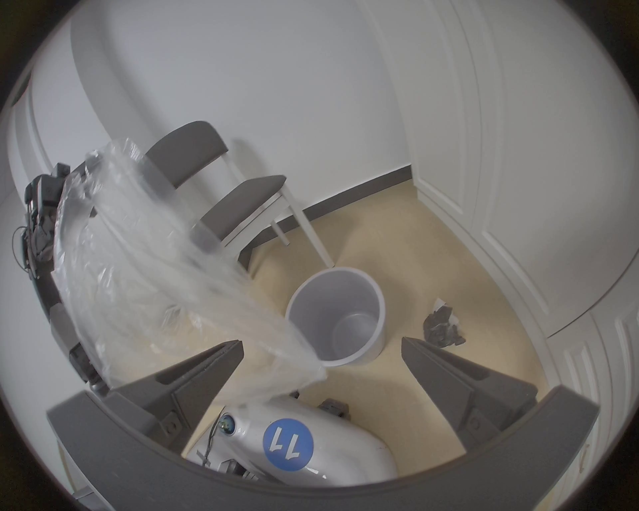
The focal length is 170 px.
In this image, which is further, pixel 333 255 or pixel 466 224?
pixel 333 255

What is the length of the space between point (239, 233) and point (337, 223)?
0.616 meters

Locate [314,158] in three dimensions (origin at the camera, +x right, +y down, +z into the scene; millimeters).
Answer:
(-29, -499, 811)

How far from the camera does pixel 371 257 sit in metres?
0.699

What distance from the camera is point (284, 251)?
98.5 centimetres

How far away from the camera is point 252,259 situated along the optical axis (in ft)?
3.539

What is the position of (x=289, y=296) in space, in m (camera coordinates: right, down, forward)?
(-0.137, 0.180, 0.752)

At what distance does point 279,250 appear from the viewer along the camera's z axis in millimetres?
1019

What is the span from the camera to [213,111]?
56.9 cm

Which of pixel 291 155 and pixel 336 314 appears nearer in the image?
pixel 336 314

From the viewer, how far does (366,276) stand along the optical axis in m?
0.369

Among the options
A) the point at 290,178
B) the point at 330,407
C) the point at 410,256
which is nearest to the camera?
the point at 330,407

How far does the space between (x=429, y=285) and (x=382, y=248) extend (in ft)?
0.819

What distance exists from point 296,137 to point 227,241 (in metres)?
0.626

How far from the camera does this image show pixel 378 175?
90.6 centimetres

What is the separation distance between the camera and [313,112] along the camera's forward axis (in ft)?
2.136

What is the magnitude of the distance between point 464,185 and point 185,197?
115.0cm

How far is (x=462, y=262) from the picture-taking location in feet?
1.653

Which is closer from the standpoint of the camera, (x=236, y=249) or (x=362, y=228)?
(x=236, y=249)

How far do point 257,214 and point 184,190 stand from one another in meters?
0.578

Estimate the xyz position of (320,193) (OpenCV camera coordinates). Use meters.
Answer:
(0.004, -0.357, 0.953)

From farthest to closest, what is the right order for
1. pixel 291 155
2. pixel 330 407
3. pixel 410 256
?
pixel 291 155 → pixel 410 256 → pixel 330 407

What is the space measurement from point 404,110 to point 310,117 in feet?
1.369
